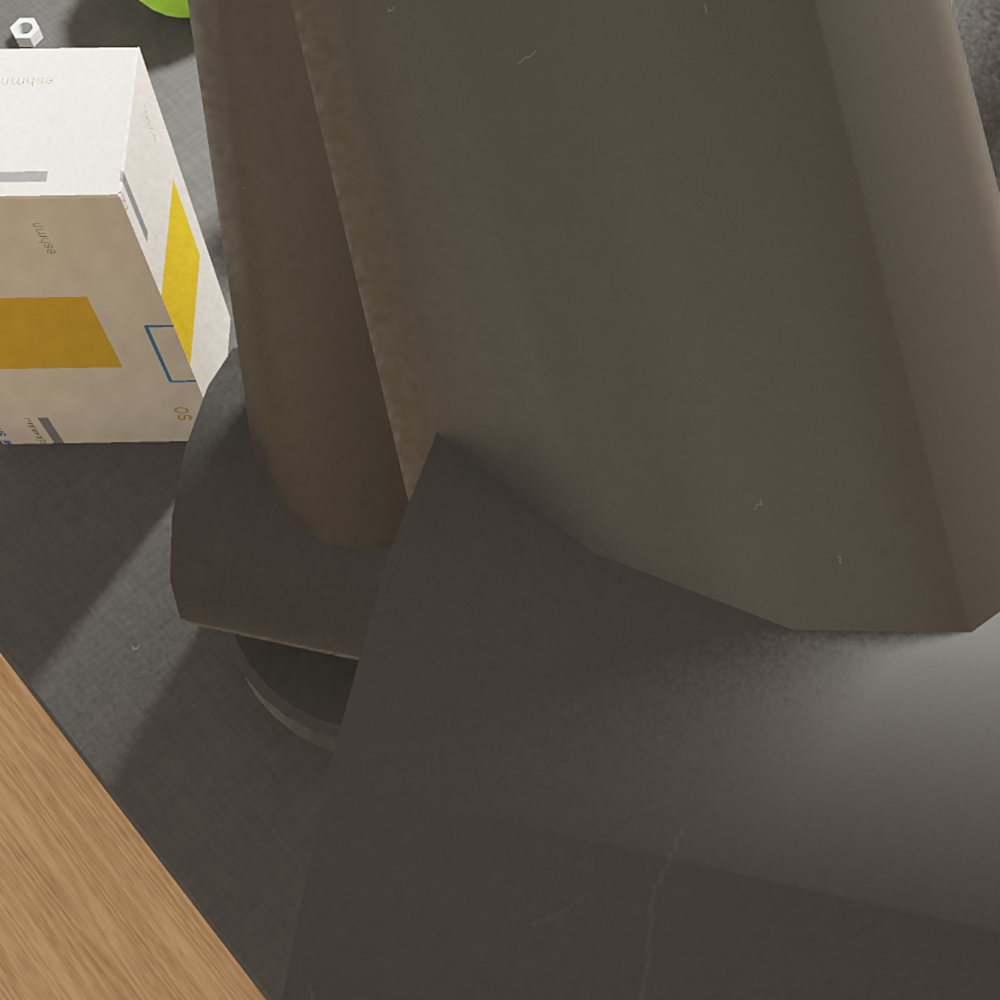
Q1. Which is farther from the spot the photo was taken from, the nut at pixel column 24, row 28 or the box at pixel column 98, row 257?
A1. The nut is farther.

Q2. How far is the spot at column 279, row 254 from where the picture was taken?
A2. Looks like 0.32 meters.

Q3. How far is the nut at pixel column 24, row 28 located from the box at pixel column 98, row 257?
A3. Somewhere around 0.30 meters.

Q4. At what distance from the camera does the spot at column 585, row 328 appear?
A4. The depth is 0.13 meters.

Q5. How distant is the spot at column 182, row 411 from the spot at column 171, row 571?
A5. 0.14 meters

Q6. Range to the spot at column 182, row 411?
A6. About 0.55 meters.

